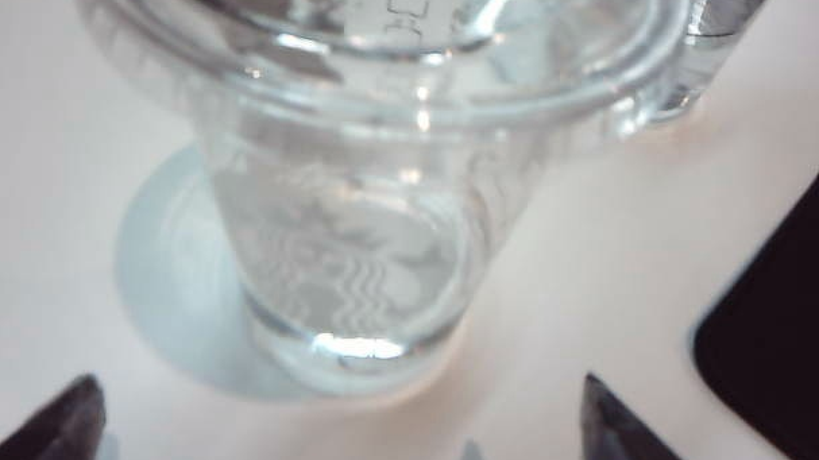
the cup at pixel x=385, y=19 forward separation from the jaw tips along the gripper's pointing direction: 208 mm
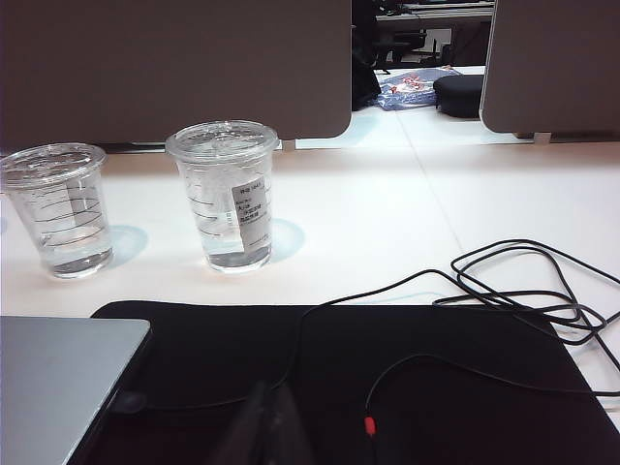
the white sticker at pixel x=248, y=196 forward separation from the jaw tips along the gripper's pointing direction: 277 mm
